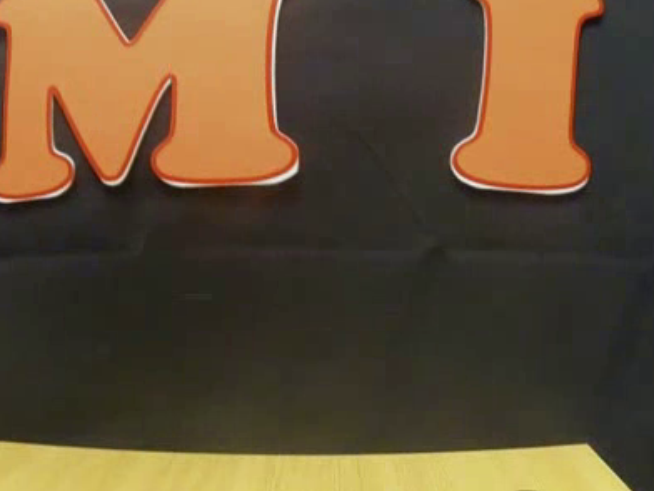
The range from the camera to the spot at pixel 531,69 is 53.3 centimeters.
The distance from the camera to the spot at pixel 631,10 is 51.8 centimeters.
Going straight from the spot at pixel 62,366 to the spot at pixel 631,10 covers 85.0 centimeters.
